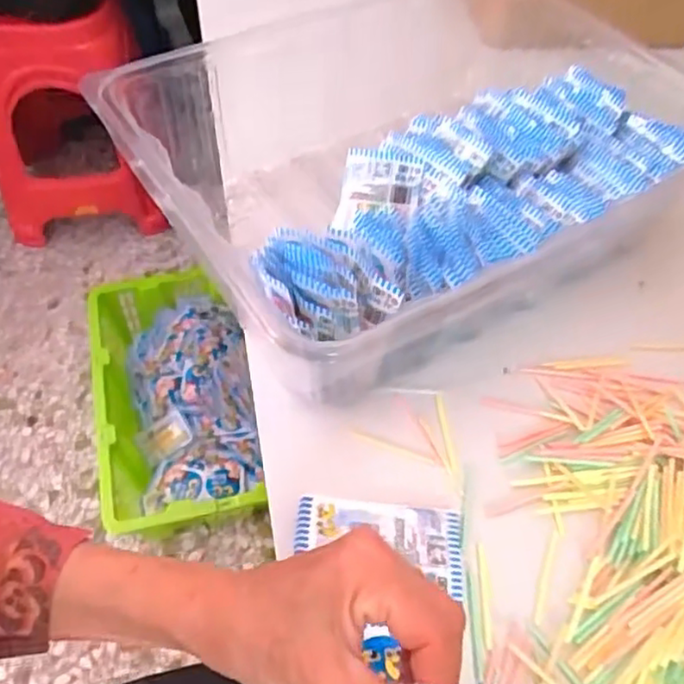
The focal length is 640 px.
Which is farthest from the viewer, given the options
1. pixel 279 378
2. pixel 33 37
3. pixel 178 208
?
pixel 33 37

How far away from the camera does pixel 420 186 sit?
54.3 cm

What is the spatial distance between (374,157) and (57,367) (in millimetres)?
933

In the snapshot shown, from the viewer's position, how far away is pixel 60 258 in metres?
1.404

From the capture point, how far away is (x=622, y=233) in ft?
1.893

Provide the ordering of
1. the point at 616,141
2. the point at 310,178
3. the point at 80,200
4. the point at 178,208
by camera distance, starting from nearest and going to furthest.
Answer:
the point at 178,208 → the point at 616,141 → the point at 310,178 → the point at 80,200

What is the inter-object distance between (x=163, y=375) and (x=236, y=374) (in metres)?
0.129

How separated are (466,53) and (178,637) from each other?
2.044 ft

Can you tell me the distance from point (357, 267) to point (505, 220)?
0.136 meters

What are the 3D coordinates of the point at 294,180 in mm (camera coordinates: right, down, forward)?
(-50, -169, 667)

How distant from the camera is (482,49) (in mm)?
682

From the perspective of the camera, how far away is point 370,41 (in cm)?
63.5

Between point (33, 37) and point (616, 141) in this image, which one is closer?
point (616, 141)

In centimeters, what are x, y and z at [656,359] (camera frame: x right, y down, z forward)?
(25.8, 1.4, 53.7)

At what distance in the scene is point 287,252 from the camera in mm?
435

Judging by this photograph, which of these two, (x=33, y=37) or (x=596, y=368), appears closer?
(x=596, y=368)

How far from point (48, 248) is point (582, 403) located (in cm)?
125.2

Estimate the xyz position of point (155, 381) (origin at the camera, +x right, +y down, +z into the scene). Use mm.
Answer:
(-328, 69, 1125)

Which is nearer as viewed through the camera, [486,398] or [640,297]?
[486,398]

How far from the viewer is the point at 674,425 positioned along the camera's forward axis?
48.8cm

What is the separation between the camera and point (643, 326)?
558 millimetres

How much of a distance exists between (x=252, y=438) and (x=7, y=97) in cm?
77.2

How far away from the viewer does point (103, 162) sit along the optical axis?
61.90 inches
